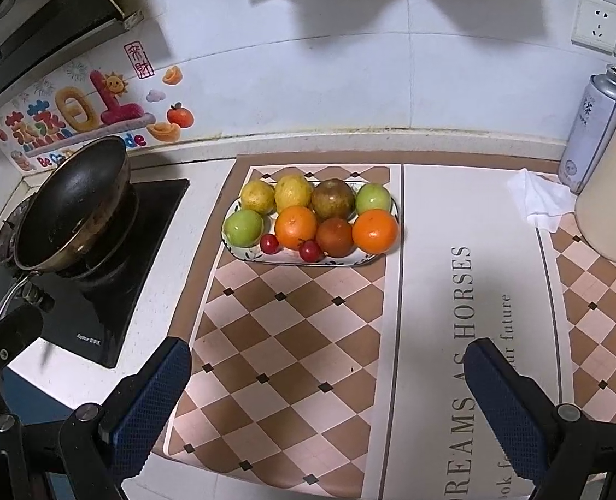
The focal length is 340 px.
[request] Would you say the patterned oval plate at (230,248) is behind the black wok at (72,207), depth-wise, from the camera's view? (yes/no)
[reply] No
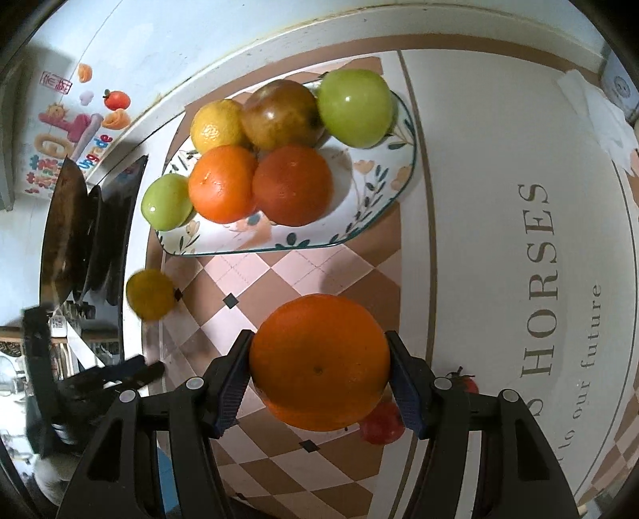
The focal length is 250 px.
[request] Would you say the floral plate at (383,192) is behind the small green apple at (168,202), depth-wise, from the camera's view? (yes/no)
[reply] No
